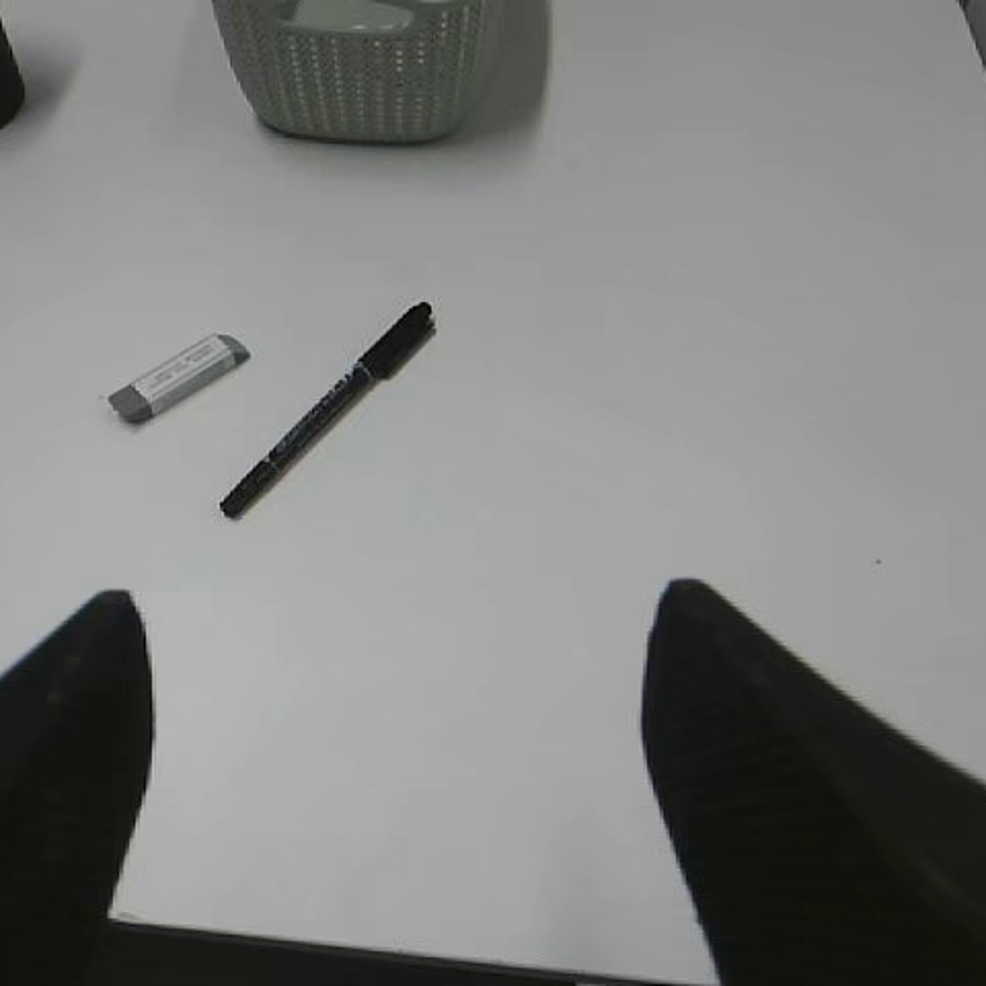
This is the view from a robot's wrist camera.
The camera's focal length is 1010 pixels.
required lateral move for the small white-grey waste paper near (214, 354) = left
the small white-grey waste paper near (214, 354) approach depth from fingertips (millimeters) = 329
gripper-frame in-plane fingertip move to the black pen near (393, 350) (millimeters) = 2 to the right and 71 down
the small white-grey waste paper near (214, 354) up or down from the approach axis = down
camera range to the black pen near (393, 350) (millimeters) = 451
